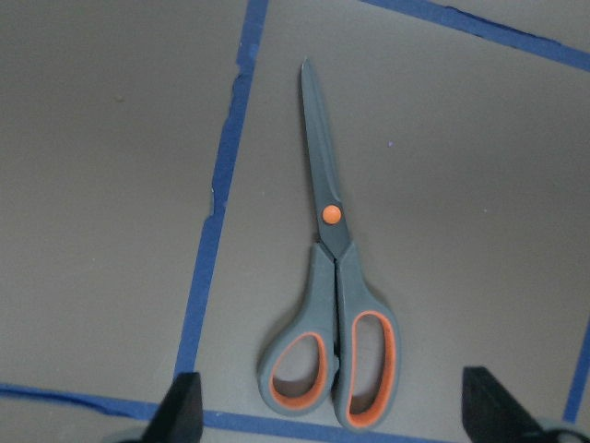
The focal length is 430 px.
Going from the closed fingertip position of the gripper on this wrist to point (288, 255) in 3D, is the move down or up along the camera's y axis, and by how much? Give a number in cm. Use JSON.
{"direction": "up", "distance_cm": 4.0}

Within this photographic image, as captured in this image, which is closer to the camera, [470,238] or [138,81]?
[138,81]

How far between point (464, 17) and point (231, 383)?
237 mm

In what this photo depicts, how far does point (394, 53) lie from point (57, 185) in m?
0.187

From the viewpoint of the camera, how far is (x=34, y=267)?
21.6 cm

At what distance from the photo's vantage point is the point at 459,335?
254 mm

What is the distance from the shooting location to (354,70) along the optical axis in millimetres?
227

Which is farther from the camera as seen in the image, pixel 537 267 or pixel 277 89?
pixel 537 267

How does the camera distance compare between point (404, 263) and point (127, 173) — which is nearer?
point (127, 173)

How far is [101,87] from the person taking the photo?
211 millimetres

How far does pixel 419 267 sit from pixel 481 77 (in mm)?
111

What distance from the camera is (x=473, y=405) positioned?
0.136 metres

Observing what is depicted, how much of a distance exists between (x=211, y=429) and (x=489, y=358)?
0.552ft

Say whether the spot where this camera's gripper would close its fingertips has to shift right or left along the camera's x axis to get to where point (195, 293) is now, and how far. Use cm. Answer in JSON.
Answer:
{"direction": "left", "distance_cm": 6.6}

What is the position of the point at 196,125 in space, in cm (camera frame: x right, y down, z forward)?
(-5.1, -5.0, 21.9)

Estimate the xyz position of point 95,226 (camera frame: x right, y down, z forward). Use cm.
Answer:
(-10.2, 0.2, 21.8)

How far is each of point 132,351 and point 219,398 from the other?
0.178ft

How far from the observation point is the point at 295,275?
0.236m

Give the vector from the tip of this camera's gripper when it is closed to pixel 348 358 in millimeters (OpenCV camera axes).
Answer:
(17, 17, 77)

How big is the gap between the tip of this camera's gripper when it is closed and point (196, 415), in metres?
0.050

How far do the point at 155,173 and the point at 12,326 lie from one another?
106mm

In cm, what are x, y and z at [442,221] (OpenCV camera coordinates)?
(8.3, -0.1, 24.4)

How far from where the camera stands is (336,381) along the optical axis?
0.245m

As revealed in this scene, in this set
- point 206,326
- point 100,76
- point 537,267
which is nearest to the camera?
point 100,76

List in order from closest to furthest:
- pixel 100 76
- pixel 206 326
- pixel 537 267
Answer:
pixel 100 76 → pixel 206 326 → pixel 537 267

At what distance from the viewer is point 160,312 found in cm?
22.7

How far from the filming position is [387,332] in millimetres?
242
